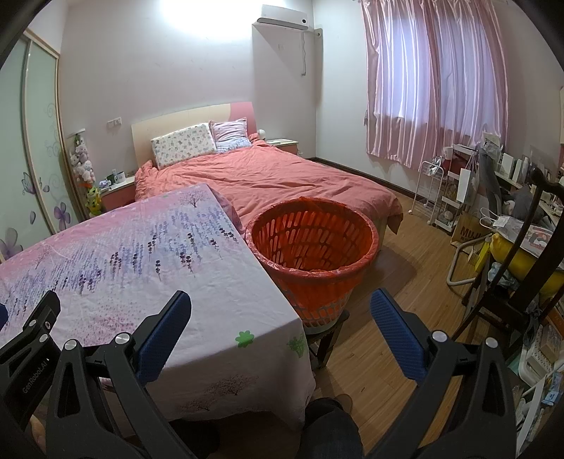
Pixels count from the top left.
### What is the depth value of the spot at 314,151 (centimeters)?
336 cm.

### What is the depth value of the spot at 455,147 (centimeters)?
133 cm.

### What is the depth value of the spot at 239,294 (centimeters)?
29 cm.

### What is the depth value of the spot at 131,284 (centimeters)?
29 cm.

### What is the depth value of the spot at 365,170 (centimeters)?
274 cm.

